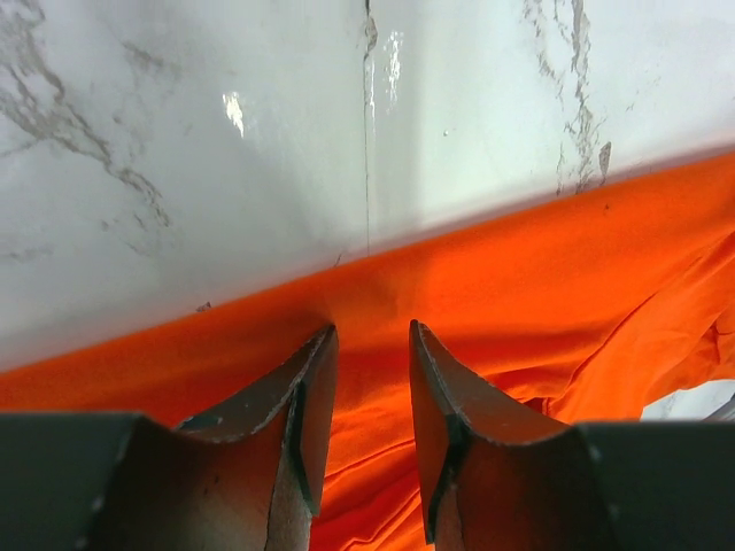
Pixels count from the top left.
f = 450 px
distance from fingertips to the cloth seen at <590, 301> = 11.7 cm.
